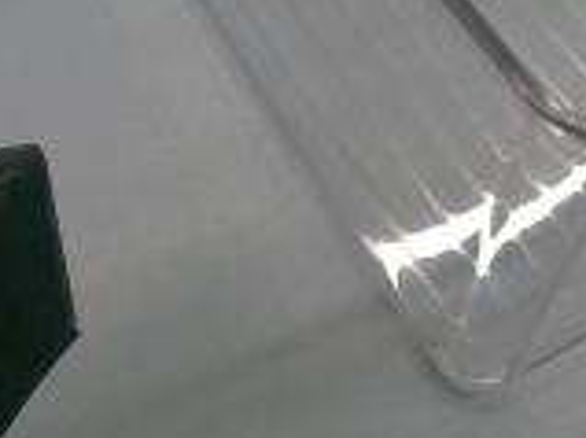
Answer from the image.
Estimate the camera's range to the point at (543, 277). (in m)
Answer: I'd say 0.153 metres.
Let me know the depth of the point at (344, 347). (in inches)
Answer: Roughly 5.8 inches.
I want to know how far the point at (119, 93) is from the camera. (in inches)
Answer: The depth is 7.0 inches.
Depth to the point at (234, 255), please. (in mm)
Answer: Depth: 156 millimetres.
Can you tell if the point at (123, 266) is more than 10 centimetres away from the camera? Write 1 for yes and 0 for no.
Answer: 1
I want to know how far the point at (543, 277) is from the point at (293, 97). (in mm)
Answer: I'd say 67 millimetres.
